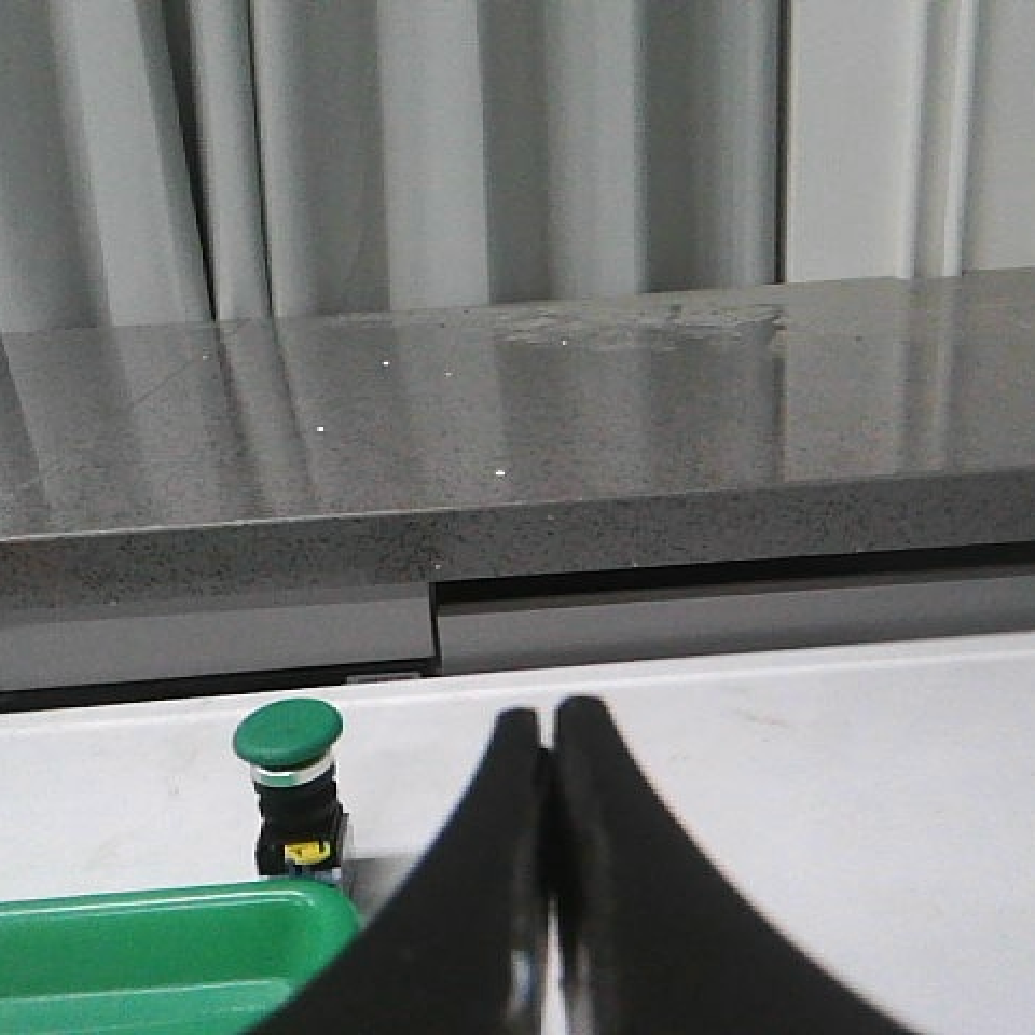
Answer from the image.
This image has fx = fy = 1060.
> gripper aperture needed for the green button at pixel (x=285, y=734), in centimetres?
3.7 centimetres
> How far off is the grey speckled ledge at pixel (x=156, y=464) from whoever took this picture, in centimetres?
62.8 centimetres
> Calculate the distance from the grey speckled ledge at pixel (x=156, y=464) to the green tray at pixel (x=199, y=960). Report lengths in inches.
13.0 inches
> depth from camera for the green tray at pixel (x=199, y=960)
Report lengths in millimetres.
372 millimetres
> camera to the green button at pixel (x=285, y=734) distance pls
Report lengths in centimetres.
38.0 centimetres
